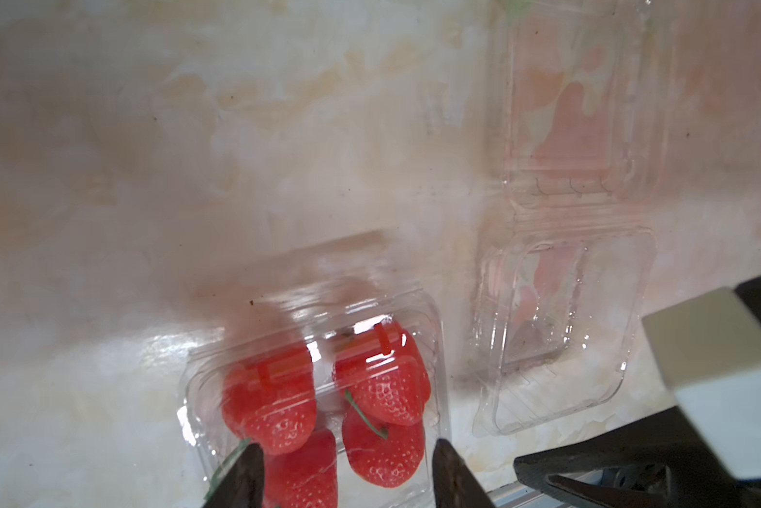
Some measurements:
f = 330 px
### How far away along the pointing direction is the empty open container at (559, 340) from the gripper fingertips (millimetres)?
109 millimetres

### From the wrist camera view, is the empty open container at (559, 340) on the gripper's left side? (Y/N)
N

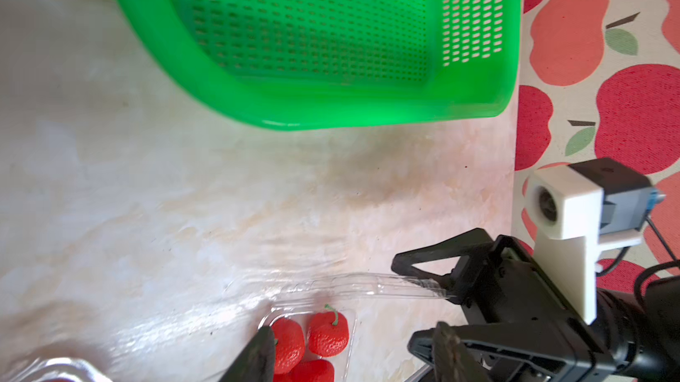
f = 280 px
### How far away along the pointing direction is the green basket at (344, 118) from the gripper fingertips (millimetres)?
97 millimetres

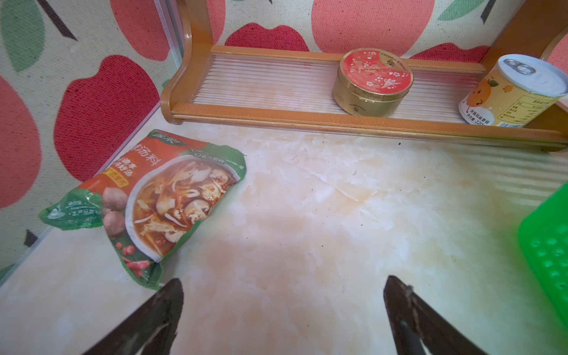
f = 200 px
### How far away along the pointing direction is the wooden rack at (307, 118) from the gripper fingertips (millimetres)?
175 millimetres

